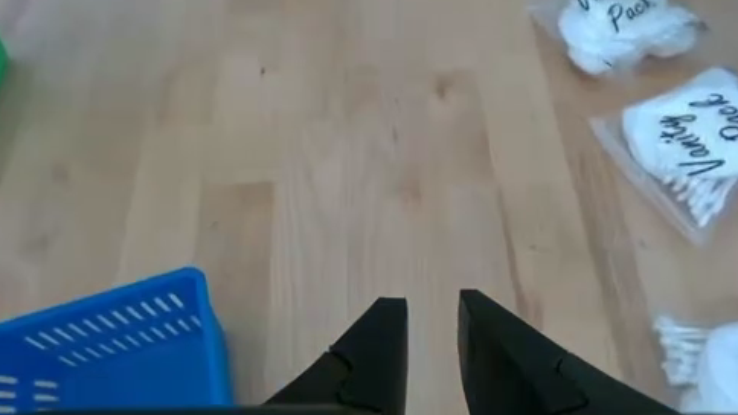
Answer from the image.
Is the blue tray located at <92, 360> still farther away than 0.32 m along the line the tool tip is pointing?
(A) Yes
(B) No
(B)
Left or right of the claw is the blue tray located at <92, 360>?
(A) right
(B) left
(B)
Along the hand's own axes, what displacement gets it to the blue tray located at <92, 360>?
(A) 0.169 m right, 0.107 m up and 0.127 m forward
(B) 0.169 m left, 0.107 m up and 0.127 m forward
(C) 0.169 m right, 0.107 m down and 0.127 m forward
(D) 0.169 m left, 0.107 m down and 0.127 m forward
(D)
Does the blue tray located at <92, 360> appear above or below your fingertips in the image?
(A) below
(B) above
(A)
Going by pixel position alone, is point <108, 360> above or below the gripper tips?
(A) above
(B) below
(B)
